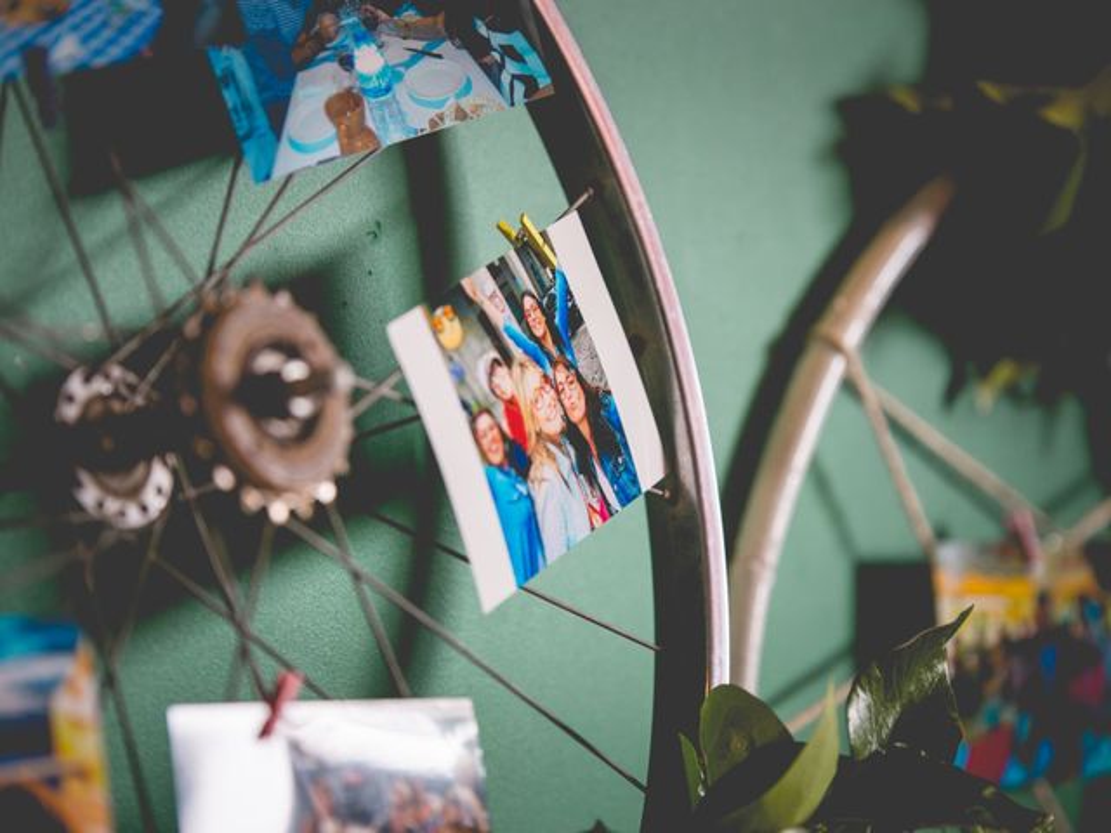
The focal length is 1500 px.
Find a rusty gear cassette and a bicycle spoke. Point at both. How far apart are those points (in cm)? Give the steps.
Rusty gear cassette: pixel (268, 401), depth: about 47.0 cm
Bicycle spoke: pixel (460, 648), depth: about 53.3 cm
Difference across the image: about 10.4 cm
Depth difference = 53.3 - 47.0 = 6.3 cm
Straight-line distance = sqrt(difference across the image^2 + depth difference^2) = sqrt(10.4^2 + 6.3^2) = 12.2 cm
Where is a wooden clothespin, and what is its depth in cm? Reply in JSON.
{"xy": [282, 700], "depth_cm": 49.4}
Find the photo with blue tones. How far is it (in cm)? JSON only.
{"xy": [532, 406], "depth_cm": 55.0}
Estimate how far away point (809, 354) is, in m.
0.808
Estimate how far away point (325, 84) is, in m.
0.528
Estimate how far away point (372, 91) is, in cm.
53.4
